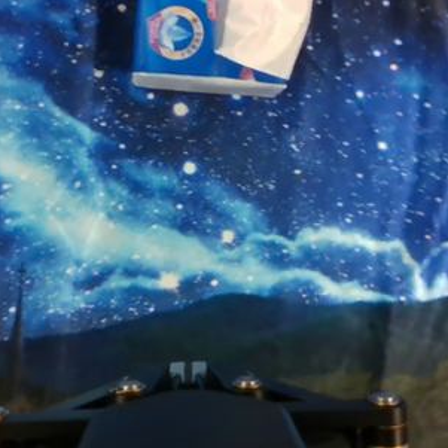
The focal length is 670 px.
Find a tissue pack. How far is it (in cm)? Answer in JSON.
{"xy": [222, 17], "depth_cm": 38.9}
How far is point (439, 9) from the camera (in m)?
0.452
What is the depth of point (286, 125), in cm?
44.6
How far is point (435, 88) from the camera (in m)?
0.455
